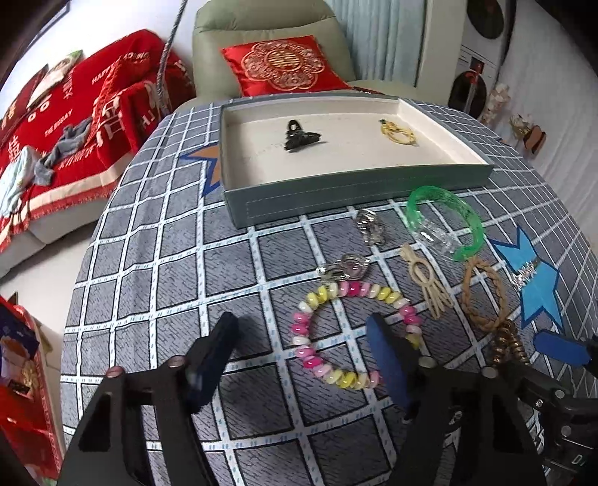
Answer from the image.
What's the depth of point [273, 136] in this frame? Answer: 245 mm
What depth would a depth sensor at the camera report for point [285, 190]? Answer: 147 mm
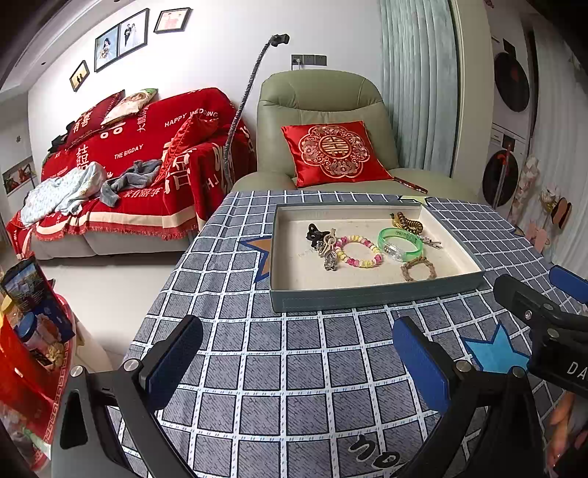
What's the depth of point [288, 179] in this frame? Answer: 921 mm
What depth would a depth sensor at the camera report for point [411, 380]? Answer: 168 mm
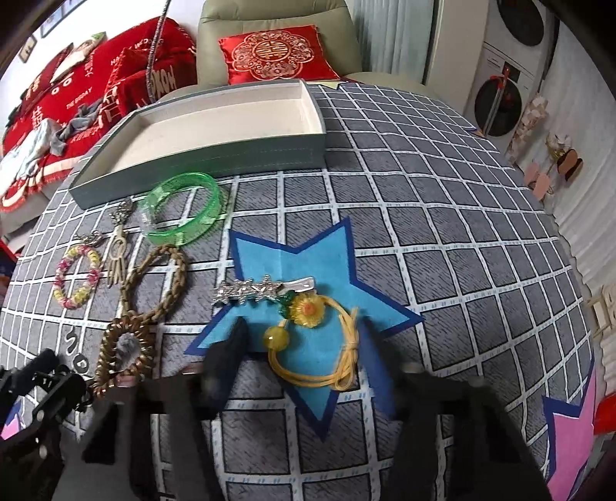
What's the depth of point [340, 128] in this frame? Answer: 250 mm
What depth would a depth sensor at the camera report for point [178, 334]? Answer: 122 mm
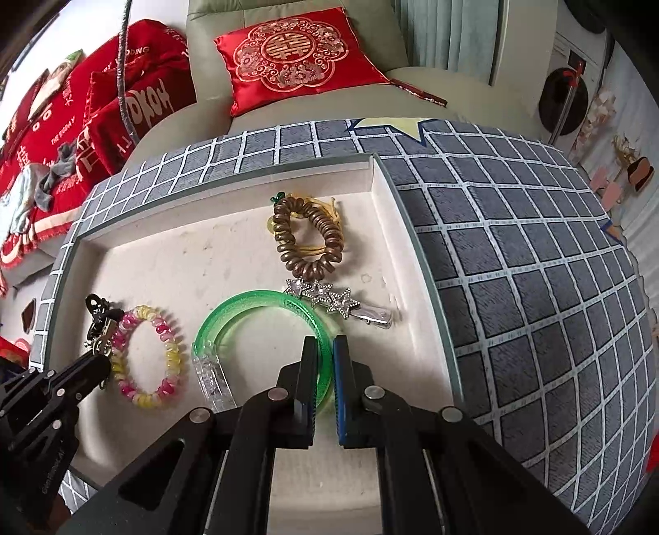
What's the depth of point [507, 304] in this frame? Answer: 132 mm
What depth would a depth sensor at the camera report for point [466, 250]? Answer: 154 mm
